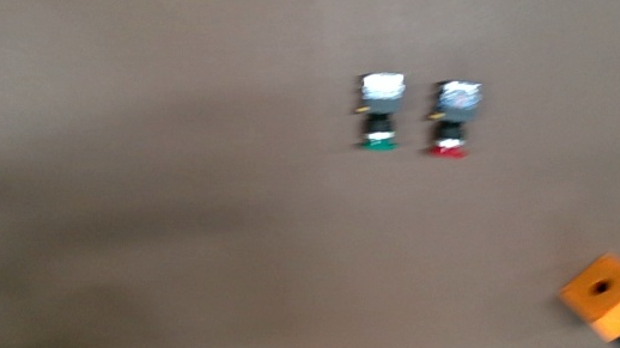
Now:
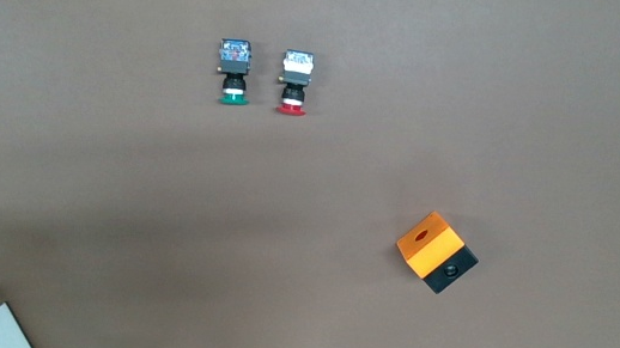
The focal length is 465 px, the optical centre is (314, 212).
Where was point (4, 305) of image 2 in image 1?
out of view
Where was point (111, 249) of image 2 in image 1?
[227, 323]
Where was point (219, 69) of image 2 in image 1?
[362, 110]
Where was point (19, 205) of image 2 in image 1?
[118, 281]
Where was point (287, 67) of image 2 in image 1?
[445, 102]
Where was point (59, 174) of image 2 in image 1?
[164, 242]
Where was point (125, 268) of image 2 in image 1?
[243, 343]
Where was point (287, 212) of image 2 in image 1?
[434, 267]
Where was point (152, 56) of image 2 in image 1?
[276, 98]
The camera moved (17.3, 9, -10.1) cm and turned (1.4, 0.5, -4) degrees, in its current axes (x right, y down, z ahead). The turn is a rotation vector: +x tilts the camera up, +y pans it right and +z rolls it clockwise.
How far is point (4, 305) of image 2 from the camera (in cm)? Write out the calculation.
Match in image 1: out of view, so can't triangulate
Depth ≈ 68.3 cm
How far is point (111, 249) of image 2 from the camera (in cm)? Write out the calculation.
Match in image 1: (227, 323)
Lens distortion: small
With the camera's turn undone = (227, 323) rotated by (-1.4, -0.5, 4) degrees = (214, 329)
Parallax in x = 214 - 111 = 103 px
Pixels from centre = 214 - 314 = -100 px
Depth = (focal length · move right - pixels from centre · move ahead) / parallax = (465 · 17.3 - (-100) · (-10.1)) / 103 = (8044.5 - 1010) / 103 = 7034.5 / 103 = 68.3 cm
